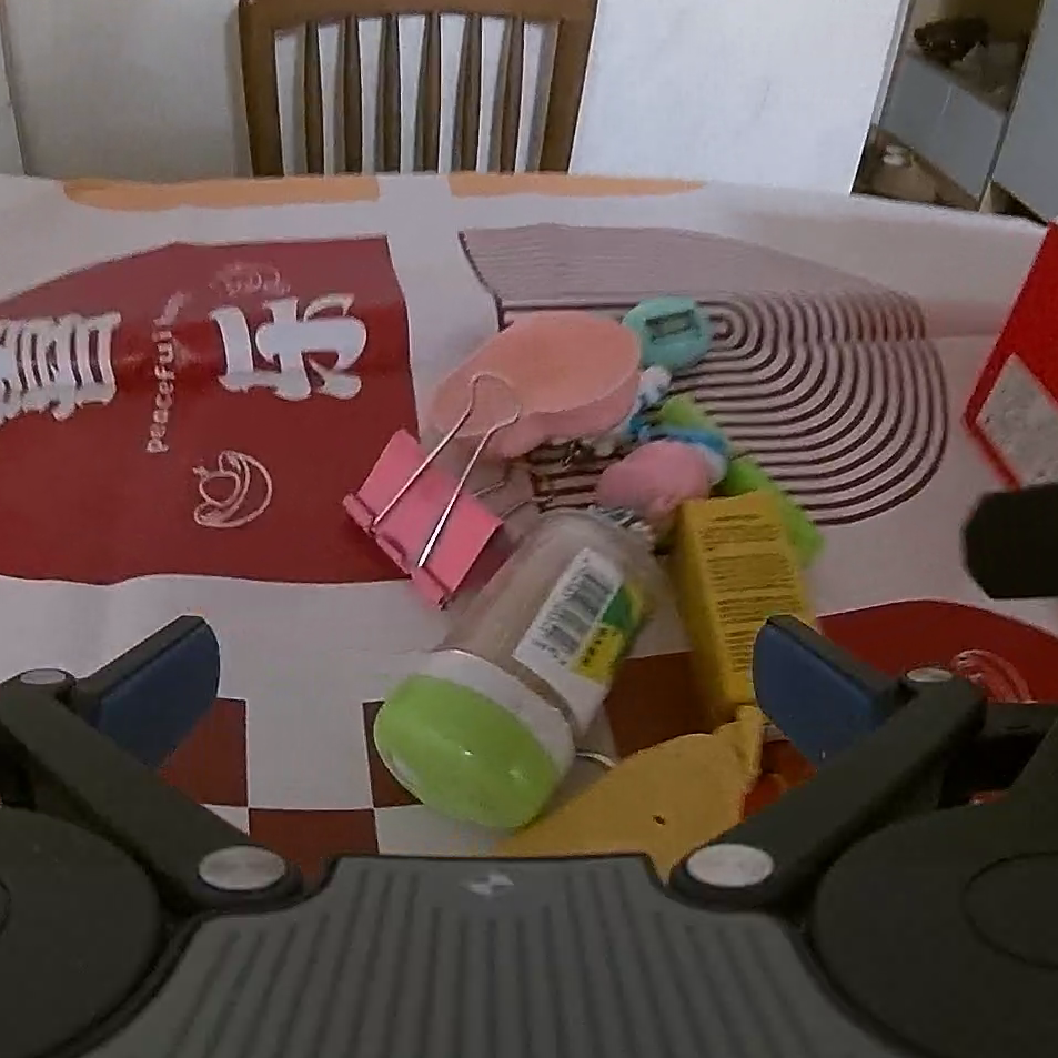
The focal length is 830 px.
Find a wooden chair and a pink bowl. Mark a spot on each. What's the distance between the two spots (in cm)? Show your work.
Wooden chair: at (420, 62), depth ~ 101.3 cm
Pink bowl: at (553, 384), depth ~ 28.4 cm
Offset across the image ~ 47.2 cm
Depth offset = 101.3 - 28.4 = 72.9 cm
Straight-line distance = sqrt(offset across the image**2 + depth offset**2) = sqrt(47.2**2 + 72.9**2) = 86.8 cm
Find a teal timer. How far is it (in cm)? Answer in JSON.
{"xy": [669, 329], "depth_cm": 32.9}
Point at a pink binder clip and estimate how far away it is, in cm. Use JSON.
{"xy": [425, 529], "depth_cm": 25.2}
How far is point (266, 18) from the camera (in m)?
0.86
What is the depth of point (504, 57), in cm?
102.3
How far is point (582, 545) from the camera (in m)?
0.21
